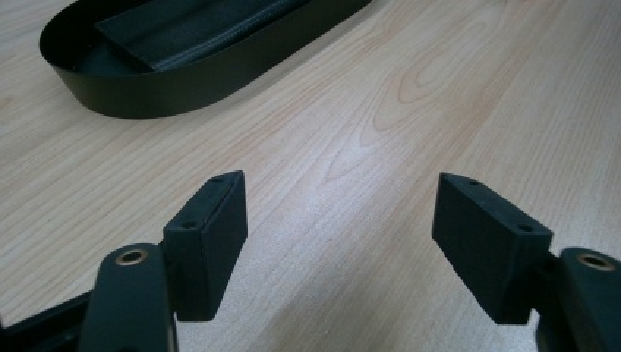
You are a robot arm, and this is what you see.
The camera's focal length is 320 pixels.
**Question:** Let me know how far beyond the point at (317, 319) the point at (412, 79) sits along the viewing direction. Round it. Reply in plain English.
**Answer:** With the point at (317, 319) set to zero depth, the point at (412, 79) sits at 9 centimeters.

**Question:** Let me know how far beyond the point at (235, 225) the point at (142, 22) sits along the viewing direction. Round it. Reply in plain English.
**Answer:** With the point at (235, 225) set to zero depth, the point at (142, 22) sits at 14 centimeters.

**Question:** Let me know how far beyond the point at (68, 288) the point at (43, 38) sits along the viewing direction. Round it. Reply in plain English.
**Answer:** With the point at (68, 288) set to zero depth, the point at (43, 38) sits at 8 centimeters.

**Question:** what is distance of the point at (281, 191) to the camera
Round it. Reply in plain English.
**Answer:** Judging by eye, the point at (281, 191) is 16 centimeters from the camera.

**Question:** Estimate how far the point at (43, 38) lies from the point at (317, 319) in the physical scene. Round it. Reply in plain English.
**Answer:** The point at (317, 319) and the point at (43, 38) sit about 25 centimeters from each other.

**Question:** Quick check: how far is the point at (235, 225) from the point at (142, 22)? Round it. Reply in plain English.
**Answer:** The real-world distance between the point at (235, 225) and the point at (142, 22) is approximately 21 centimeters.

